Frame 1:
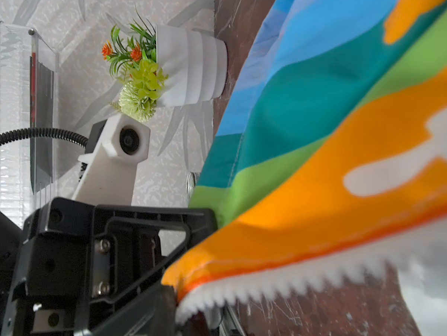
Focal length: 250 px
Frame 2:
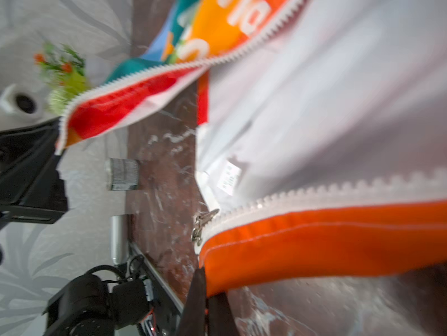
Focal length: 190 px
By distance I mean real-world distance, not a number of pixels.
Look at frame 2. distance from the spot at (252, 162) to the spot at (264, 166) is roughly 1.2 cm
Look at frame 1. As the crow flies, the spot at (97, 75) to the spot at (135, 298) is 50.9 cm.
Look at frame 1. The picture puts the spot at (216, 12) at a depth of 47.2 cm.
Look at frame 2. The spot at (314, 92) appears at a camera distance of 10.7 cm.
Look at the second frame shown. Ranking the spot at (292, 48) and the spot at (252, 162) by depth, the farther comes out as the spot at (252, 162).
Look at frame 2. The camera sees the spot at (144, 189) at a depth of 41.2 cm.
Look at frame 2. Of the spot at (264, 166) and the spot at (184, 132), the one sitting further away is the spot at (184, 132).
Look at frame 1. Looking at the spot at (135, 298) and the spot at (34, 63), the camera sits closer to the spot at (135, 298).
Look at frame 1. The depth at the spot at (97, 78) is 49.7 cm.
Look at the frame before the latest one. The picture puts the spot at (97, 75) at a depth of 49.6 cm.
